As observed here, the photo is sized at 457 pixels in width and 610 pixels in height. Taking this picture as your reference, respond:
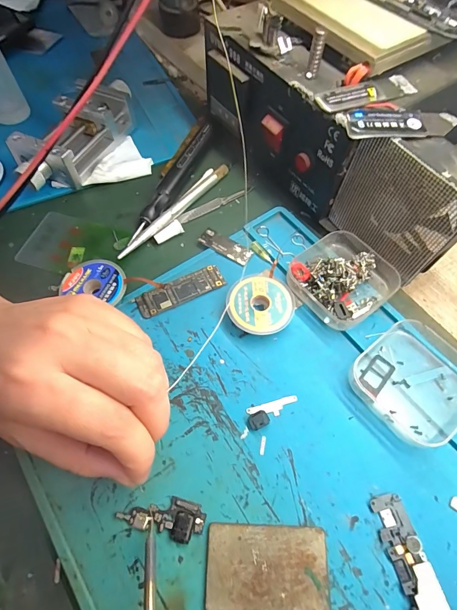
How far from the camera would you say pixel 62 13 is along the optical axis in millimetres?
424

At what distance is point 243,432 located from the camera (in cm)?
20.1

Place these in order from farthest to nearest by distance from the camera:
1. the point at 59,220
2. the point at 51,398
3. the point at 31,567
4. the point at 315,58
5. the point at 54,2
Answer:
the point at 54,2
the point at 59,220
the point at 315,58
the point at 31,567
the point at 51,398

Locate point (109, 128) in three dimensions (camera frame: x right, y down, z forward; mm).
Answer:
(-106, -157, 304)

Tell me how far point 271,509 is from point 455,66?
307 mm

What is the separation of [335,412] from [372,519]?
2.27 inches

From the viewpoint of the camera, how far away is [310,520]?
0.591ft

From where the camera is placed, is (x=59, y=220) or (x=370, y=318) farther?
(x=59, y=220)

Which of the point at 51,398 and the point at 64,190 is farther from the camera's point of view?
the point at 64,190

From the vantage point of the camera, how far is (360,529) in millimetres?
178

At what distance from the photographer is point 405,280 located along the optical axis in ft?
0.780

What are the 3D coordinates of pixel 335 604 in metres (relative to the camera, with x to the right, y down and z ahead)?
(0.052, 0.147, 0.163)

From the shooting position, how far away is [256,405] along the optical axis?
0.208 metres

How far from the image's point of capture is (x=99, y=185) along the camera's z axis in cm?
29.8

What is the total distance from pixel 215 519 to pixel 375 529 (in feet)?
0.281

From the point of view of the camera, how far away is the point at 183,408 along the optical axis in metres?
0.208

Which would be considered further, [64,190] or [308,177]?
[64,190]

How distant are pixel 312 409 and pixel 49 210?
262 mm

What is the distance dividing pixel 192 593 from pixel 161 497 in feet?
0.150

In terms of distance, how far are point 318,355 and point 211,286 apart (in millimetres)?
89

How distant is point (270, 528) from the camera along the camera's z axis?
0.578 feet

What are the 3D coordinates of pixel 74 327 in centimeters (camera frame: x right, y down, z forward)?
(-7.3, 1.1, 16.0)

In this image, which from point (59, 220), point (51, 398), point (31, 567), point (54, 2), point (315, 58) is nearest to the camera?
point (51, 398)
